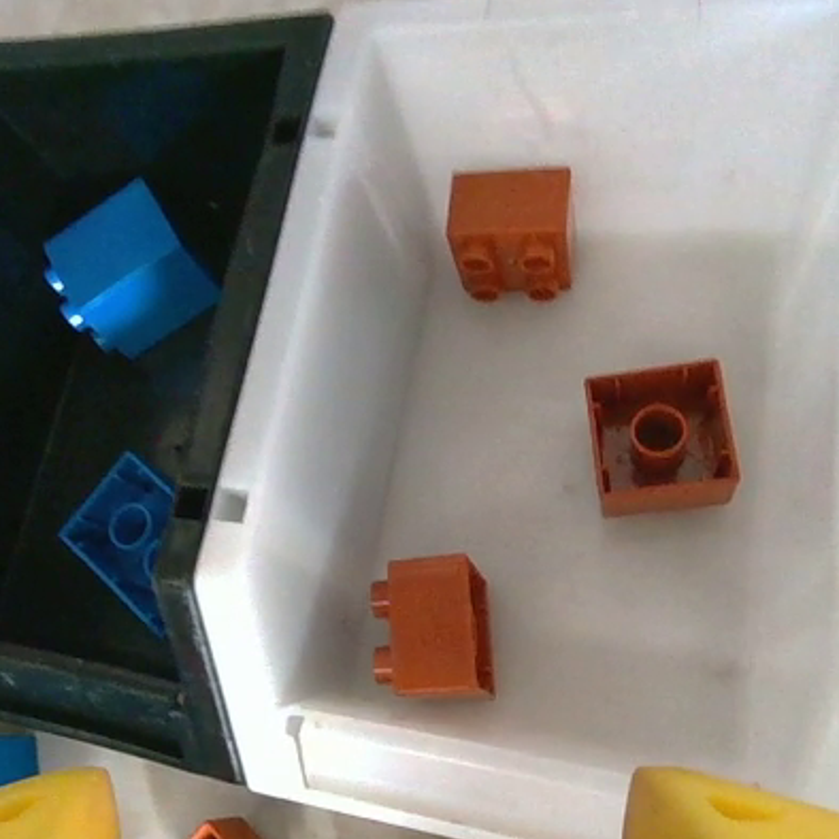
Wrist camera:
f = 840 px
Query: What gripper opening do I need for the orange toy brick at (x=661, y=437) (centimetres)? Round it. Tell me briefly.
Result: Probably around 3 centimetres.
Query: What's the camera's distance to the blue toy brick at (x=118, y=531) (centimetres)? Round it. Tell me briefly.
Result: Depth: 24 centimetres.
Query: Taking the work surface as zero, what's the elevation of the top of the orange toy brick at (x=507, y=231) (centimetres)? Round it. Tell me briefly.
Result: Its top is 4 centimetres up.
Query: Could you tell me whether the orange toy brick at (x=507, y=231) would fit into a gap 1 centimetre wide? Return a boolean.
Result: false
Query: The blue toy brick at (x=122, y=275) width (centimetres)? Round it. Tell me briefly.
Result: Best guess: 4 centimetres.
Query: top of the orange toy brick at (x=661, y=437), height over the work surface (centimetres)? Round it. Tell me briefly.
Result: Its top is 3 centimetres up.
